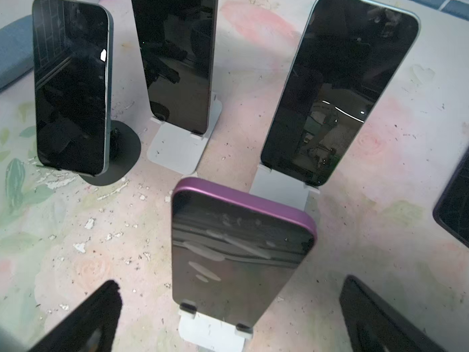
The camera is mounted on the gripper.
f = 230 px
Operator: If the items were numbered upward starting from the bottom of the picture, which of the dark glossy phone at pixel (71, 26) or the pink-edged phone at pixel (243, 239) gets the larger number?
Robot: the dark glossy phone
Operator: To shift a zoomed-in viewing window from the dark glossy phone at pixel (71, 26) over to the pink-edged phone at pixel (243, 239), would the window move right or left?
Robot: right
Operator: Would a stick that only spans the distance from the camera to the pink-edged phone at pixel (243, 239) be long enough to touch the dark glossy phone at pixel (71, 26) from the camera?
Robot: no
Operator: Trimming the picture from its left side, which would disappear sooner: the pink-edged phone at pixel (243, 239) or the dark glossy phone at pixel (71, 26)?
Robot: the dark glossy phone
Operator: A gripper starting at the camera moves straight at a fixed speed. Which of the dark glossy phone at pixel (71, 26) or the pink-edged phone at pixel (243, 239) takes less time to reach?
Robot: the pink-edged phone
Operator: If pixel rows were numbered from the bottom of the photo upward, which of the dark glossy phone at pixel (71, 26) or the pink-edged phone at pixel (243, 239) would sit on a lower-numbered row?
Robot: the pink-edged phone
